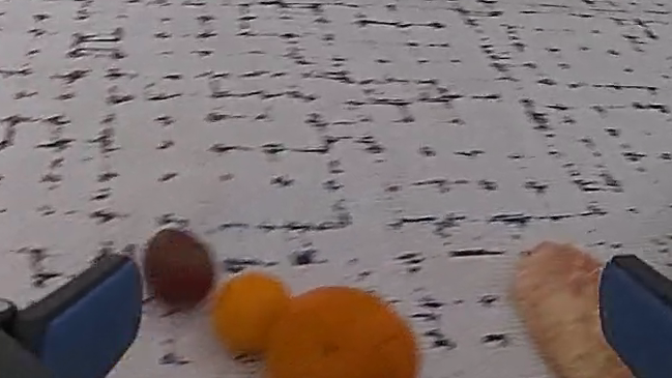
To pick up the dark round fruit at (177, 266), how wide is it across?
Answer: 2.4 cm
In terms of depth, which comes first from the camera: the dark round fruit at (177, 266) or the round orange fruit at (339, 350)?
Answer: The round orange fruit
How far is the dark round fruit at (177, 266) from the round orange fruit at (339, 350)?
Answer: 6.4 cm
